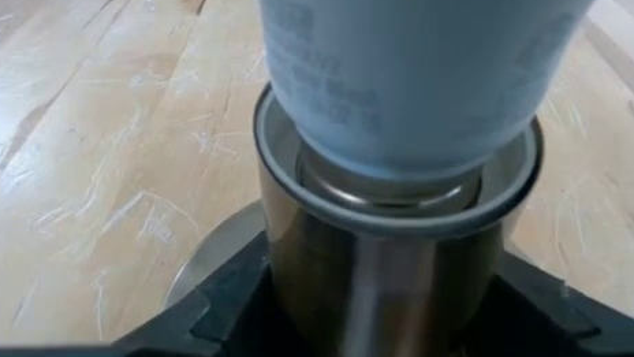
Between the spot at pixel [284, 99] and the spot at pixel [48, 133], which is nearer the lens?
the spot at pixel [284, 99]
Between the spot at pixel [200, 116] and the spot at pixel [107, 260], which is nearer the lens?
the spot at pixel [107, 260]
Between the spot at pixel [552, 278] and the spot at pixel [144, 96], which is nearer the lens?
the spot at pixel [552, 278]
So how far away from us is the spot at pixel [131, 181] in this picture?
16.2 centimetres
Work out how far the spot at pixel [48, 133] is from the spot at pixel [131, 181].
4.8 centimetres
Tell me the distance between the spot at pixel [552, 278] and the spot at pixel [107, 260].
12.3 centimetres
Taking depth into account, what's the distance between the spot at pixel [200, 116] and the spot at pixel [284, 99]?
13.8 centimetres
